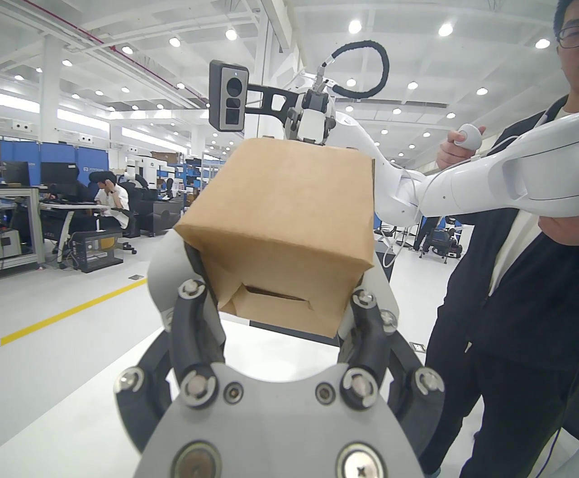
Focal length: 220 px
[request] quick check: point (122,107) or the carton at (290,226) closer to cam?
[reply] carton at (290,226)
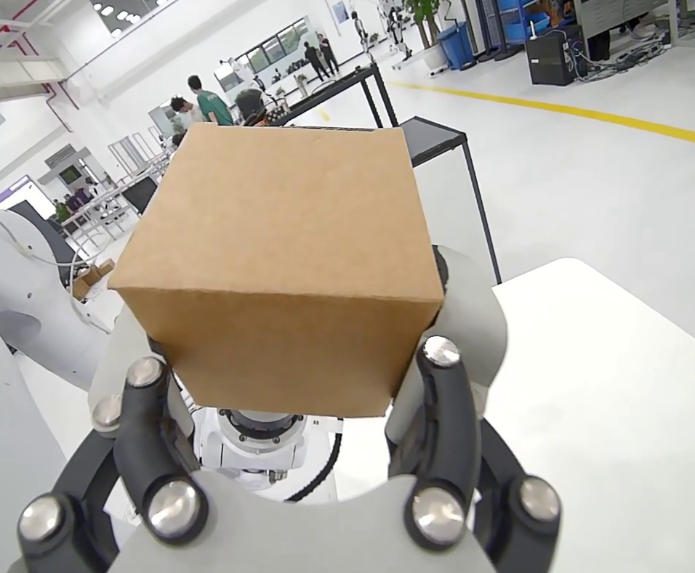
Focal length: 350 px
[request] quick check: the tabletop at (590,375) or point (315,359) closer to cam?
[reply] point (315,359)
